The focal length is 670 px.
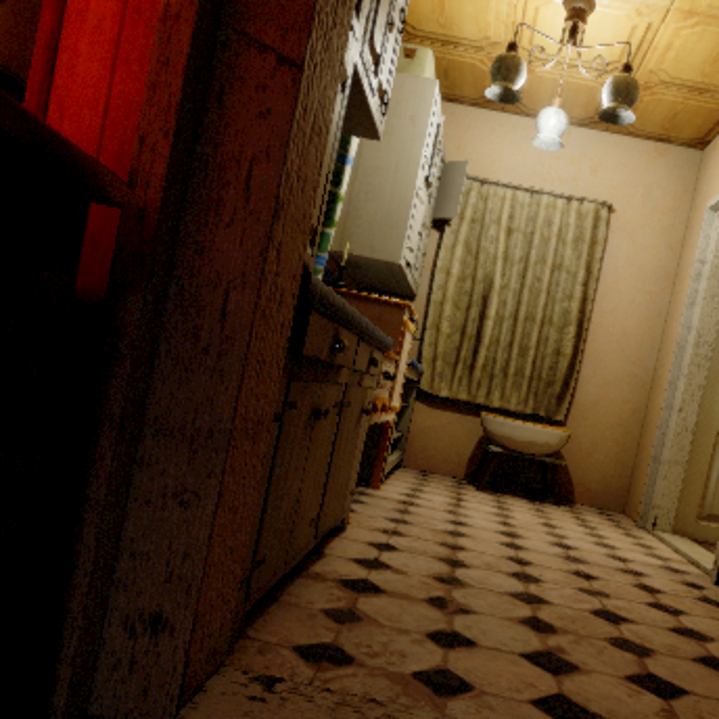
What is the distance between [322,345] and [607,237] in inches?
168

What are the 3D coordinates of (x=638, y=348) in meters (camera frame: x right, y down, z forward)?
(2.22, -0.08, 5.11)

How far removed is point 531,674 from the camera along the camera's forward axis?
5.06 feet

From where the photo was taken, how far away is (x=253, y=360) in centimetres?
113

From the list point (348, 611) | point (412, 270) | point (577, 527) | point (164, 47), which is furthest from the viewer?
point (412, 270)

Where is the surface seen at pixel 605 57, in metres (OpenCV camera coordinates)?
(1.57, -1.89, 4.27)

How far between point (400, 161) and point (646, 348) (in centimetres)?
248

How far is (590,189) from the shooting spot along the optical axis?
5260 millimetres

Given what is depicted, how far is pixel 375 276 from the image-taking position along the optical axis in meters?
4.82

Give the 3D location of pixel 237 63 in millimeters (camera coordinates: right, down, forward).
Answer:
(-182, -451, 1114)

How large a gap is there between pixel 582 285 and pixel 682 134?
1.34 meters

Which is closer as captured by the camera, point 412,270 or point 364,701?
point 364,701

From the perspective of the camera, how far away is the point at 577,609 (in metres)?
2.17

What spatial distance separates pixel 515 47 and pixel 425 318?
7.28ft

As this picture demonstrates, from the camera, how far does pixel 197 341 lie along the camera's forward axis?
110cm

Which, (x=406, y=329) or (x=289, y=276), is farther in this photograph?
(x=406, y=329)

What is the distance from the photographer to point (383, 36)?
2366mm

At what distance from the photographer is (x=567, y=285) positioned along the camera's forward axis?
512 cm

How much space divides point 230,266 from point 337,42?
475 mm

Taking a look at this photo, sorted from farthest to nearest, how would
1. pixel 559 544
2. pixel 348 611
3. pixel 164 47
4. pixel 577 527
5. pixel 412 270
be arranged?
pixel 412 270 > pixel 577 527 > pixel 559 544 > pixel 348 611 > pixel 164 47

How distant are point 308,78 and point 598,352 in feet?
14.8

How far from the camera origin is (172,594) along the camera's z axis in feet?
3.54

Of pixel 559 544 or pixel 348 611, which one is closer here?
pixel 348 611
